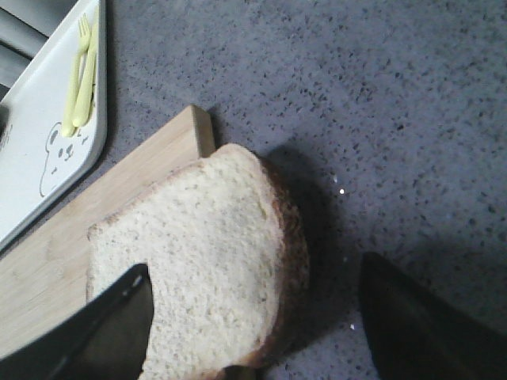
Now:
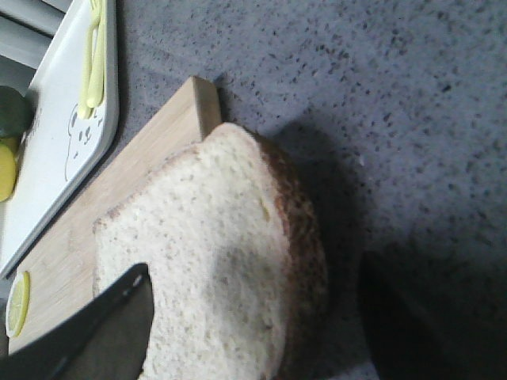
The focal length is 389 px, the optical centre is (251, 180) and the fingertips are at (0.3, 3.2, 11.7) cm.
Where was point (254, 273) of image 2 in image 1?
[252, 259]
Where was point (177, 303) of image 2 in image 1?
[179, 290]
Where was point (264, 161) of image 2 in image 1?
[263, 173]
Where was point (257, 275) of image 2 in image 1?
[255, 261]
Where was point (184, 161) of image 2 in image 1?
[189, 173]
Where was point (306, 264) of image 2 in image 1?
[295, 250]
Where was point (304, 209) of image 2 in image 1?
[293, 211]
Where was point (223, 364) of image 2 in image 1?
[222, 333]
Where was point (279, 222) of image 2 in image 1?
[275, 218]
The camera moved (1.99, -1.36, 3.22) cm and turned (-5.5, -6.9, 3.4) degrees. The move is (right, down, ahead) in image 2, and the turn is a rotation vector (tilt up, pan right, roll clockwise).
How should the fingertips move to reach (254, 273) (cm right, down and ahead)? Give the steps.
Same point in image 1: (252, 259)
Lens distortion: small
Corrected for the turn = (252, 259) rotated by (5.5, 6.9, -3.4) degrees = (302, 220)
Parallax in y = 220 − 273 = -53 px
Pixels from centre = 220 − 180 = 40 px
Depth = (focal length × move down − pixels from centre × move ahead) / parallax = (389 × (-1.36) − 40 × 3.22) / (-53) = (-529.04 − 128.8) / (-53) = -657.84 / (-53) = 12.4 cm
Right of the camera = (x − centre x) × depth / focal length = (254 − 251) × 12.4 / 389 = 0.1 cm
Down from the camera = (y − centre y) × depth / focal length = (273 − 180) × 12.4 / 389 = 3.0 cm
From the fingertips = (right, down, depth) − fingertips = (0.1, 3.0, 12.4) − (0.3, 3.2, 11.7) = (-0.2, -0.2, 0.7) cm
Would the fingertips close on that exact spot? maybe
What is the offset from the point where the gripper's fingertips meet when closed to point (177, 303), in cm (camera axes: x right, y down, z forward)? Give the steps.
Same point in image 1: (179, 290)
Lens distortion: small
Corrected for the turn = (179, 290) rotated by (5.5, 6.9, -3.4) degrees = (233, 252)
Parallax in x = 233 − 177 = 56 px
Pixels from centre = 233 − 251 = -18 px
Depth = (focal length × move right − pixels from centre × move ahead) / parallax = (389 × 1.99 − (-18) × 3.22) / 56 = (774.11 − (-57.96)) / 56 = 832.07 / 56 = 14.9 cm
Right of the camera = (x − centre x) × depth / focal length = (177 − 251) × 14.9 / 389 = -2.8 cm
Down from the camera = (y − centre y) × depth / focal length = (303 − 180) × 14.9 / 389 = 4.7 cm
From the fingertips = (right, down, depth) − fingertips = (-2.8, 4.7, 14.9) − (0.3, 3.2, 11.7) = (-3.1, 1.5, 3.2) cm
Would the fingertips close on that exact spot? no
